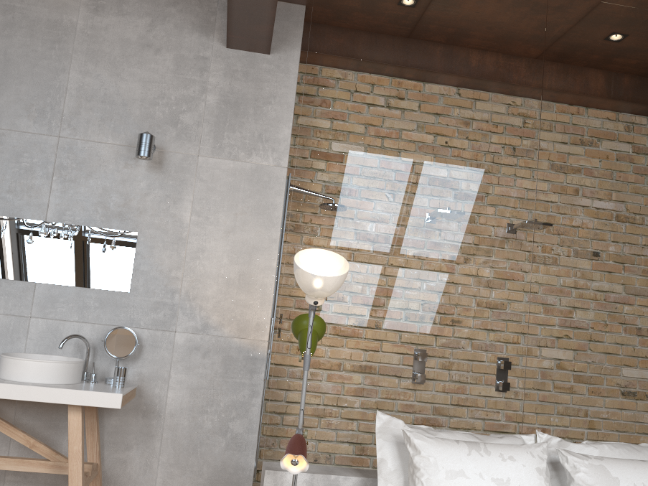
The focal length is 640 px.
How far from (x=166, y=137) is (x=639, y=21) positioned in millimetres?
3036

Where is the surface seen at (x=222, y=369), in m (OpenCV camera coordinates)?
(-0.63, 0.79, 3.94)

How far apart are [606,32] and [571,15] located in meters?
0.24

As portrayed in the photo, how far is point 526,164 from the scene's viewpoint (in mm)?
3730

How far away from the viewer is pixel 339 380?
3408 mm

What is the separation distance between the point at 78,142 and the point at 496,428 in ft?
9.95

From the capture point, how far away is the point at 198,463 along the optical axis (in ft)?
12.6

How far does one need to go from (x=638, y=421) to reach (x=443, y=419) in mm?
1148

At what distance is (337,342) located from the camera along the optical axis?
343 centimetres

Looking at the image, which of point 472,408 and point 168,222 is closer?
point 472,408

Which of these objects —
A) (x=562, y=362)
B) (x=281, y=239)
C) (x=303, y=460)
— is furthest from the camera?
(x=281, y=239)

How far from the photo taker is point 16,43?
13.2 feet

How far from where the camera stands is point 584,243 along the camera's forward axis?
12.2ft

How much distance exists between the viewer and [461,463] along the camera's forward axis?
2876 millimetres

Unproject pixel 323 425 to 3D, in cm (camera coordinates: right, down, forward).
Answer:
(0, 97, 337)

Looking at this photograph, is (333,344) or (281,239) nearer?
(333,344)

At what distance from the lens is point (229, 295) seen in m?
4.00

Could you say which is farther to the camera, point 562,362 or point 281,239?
point 281,239

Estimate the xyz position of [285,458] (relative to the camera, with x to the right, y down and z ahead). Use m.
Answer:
(-0.17, 0.97, 2.85)

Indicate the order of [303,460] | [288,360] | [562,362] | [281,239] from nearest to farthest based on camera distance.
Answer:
[303,460] → [288,360] → [562,362] → [281,239]

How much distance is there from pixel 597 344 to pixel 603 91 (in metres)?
1.51

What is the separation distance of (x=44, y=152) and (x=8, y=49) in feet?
2.31

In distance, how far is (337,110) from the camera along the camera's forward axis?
3.60 m
